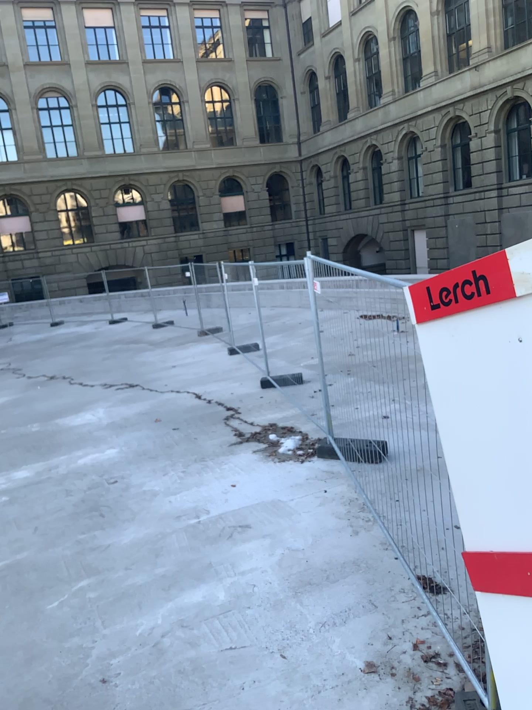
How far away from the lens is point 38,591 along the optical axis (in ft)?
13.5

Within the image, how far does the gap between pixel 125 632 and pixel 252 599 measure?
2.61 ft

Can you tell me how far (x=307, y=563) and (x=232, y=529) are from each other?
75cm

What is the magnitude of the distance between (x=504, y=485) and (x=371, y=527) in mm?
2620

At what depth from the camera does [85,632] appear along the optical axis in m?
3.62

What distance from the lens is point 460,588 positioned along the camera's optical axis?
3.65 m

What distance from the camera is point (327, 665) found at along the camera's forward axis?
3164 millimetres

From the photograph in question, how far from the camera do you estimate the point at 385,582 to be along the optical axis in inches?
149

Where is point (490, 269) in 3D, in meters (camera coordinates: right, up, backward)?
(0.71, 0.25, -1.87)

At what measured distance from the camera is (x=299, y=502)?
16.0ft

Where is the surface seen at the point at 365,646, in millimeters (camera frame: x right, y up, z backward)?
(558, -1650, -3273)

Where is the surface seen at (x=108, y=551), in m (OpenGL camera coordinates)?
(-1.19, -1.55, -4.49)

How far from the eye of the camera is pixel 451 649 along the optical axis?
315cm

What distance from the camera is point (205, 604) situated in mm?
3736

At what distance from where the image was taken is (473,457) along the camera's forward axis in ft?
6.72
